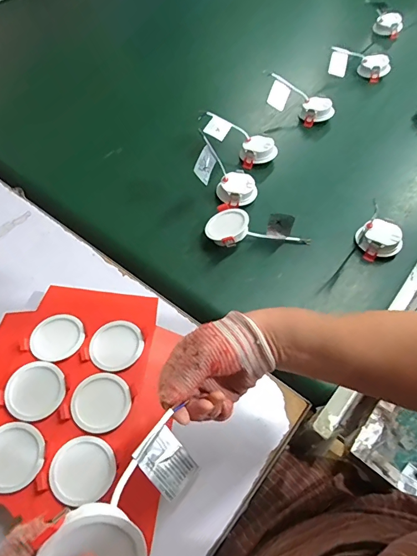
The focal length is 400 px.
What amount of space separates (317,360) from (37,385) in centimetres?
33.2

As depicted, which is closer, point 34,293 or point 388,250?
point 34,293

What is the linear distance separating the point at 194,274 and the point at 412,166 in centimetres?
54.6

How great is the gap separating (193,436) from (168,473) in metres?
0.153

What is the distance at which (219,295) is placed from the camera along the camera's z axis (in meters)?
0.621

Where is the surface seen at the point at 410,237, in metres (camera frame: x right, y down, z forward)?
(0.344, -0.069, 0.716)

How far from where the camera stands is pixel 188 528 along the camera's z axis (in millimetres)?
440

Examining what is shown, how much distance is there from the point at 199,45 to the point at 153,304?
1.202m

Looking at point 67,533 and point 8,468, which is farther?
point 8,468

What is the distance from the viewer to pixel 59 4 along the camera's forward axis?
4.710ft

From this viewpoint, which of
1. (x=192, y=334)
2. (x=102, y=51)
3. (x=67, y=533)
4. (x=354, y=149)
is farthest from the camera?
(x=102, y=51)

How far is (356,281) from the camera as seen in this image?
0.669 metres

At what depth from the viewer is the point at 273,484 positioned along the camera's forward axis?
1.727 feet

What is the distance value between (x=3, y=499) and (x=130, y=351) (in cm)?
21.2

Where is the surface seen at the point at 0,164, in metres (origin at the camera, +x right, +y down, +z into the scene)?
(-0.397, -0.216, 0.753)

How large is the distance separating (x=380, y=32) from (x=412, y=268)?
0.845 meters

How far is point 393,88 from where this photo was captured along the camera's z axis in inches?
41.59

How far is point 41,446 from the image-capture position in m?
0.445

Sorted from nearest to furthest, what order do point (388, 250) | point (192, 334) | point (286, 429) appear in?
1. point (192, 334)
2. point (286, 429)
3. point (388, 250)

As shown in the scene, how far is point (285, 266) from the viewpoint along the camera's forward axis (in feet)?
2.146

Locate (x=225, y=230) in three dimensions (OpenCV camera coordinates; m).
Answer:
(0.027, -0.075, 0.654)

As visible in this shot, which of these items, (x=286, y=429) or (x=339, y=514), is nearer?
(x=339, y=514)

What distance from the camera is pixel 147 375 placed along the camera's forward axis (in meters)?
0.506
